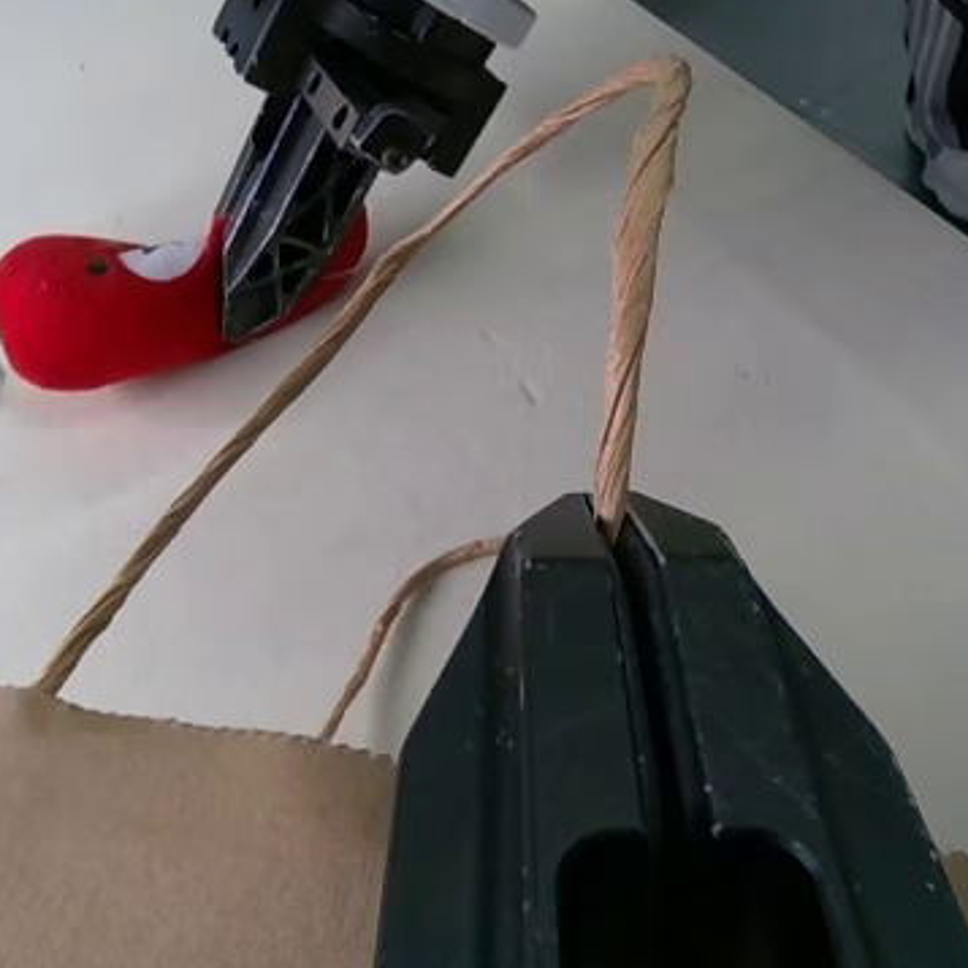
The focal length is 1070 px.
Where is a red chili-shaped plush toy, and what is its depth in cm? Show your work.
Location: (88, 310)
Edge pixels: (45, 238), (60, 389)
Span in pixels = √((60 − 45)² + (389 − 238)²) = 152 px
Actual span ≈ 3.9 cm
Depth = focal length × actual span / span in pixels = 1070 × 3.9 / 152 = 27.5 cm
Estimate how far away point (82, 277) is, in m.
0.271
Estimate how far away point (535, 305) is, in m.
0.276
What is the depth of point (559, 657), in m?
0.068
